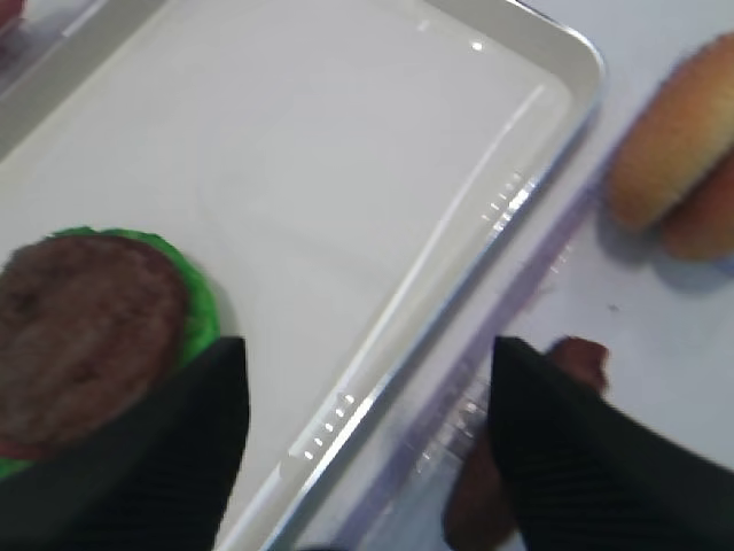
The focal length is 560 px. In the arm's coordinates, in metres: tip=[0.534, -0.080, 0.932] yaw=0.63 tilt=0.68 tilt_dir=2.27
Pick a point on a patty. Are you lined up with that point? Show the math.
Patty: pixel (95, 304)
Where the gripper would land if lowered vertically: (382, 401)
Gap right in the picture ≈ -0.120 m
Gap up in the picture ≈ 0.038 m
Picture right, in the arm's axes = (cos(yaw), sin(yaw)) = (cos(0.63), sin(0.63)) = (0.808, 0.589)
Picture up, in the arm's axes = (-sin(yaw), cos(yaw)) = (-0.589, 0.808)
Move = gap right × picture right + gap up × picture up = -0.120 × (0.808, 0.589) + 0.038 × (-0.589, 0.808) = (-0.119, -0.040) m
Target = tip + move = (0.534, -0.080) + (-0.119, -0.040) = (0.415, -0.120) m
Length of the move = √((-0.119)² + (-0.040)²) = 0.126 m
Lined up (within 0.02 m)? 0.126 ≥ 0.02, so no
